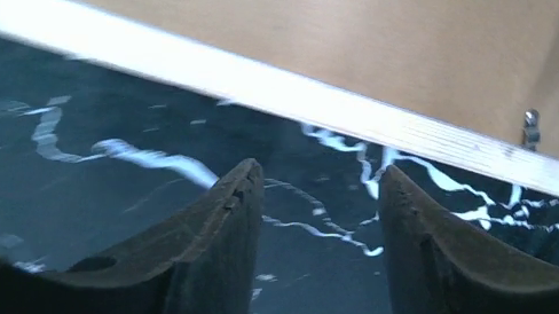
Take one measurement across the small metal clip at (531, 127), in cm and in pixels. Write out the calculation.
Real span ≈ 1.9 cm
Endpoints: (530, 150), (533, 109)
Apparent span = √((533 − 530)² + (150 − 109)²) = 41 px
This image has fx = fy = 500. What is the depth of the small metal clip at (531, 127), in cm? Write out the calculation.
Depth = focal length × real span ÷ apparent span = 500 × 1.9 ÷ 41 = 23.2 cm
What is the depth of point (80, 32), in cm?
15.6
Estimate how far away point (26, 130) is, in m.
0.173
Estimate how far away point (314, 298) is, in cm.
22.7
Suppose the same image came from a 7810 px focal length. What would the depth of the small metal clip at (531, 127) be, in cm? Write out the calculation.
Depth = focal length × real span ÷ apparent span = 7810 × 1.9 ÷ 41 = 361.9 cm
